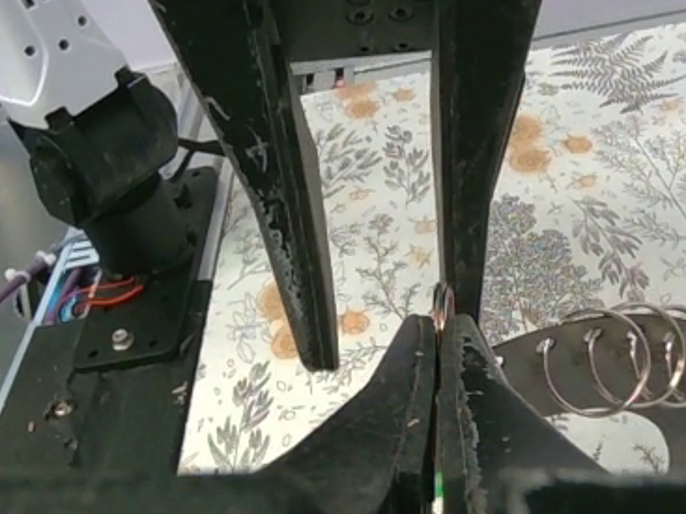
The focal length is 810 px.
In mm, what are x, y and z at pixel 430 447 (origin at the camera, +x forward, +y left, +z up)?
(91, -10, -21)

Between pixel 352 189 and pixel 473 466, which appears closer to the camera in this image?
pixel 473 466

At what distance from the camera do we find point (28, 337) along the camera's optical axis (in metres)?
0.582

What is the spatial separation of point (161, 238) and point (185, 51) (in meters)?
0.439

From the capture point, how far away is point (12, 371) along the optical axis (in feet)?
1.842

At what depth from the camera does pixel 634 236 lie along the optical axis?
0.504m

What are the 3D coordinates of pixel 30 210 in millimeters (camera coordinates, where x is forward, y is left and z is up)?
(704, 256, 40)

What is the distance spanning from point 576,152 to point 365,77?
0.233 metres

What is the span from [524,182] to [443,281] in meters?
0.420

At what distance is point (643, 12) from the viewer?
782 millimetres

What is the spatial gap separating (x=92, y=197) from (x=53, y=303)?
0.125 metres

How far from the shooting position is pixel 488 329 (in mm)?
479

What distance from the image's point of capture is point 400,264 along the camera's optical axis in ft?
1.775

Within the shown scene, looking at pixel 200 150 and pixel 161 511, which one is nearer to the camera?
pixel 161 511

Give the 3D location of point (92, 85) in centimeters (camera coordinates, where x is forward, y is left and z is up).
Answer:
(48.9, 14.4, 10.1)

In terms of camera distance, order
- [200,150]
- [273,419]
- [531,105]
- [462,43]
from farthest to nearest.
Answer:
[200,150] > [531,105] > [273,419] > [462,43]

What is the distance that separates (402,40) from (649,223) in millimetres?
373

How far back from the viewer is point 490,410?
0.096m

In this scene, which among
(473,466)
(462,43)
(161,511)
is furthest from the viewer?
(462,43)

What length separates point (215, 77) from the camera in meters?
0.149

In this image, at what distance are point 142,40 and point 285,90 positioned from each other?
0.726m

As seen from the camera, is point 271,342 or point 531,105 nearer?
point 271,342

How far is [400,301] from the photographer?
0.515 meters
